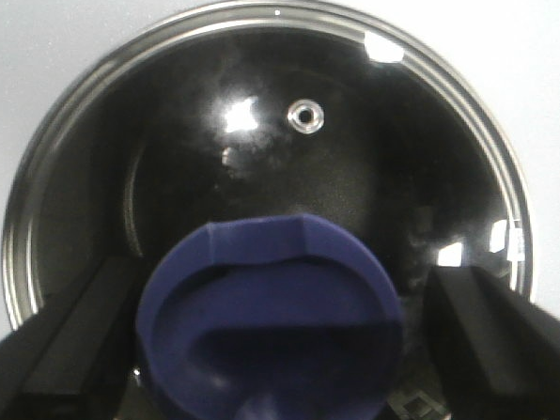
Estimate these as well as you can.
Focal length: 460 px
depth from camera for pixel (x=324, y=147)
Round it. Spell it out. twenty-three centimetres
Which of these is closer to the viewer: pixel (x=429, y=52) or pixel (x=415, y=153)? pixel (x=429, y=52)
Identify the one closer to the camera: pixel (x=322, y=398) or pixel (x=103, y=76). pixel (x=322, y=398)
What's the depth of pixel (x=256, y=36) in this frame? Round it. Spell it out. fourteen centimetres
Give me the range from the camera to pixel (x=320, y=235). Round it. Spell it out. ten centimetres
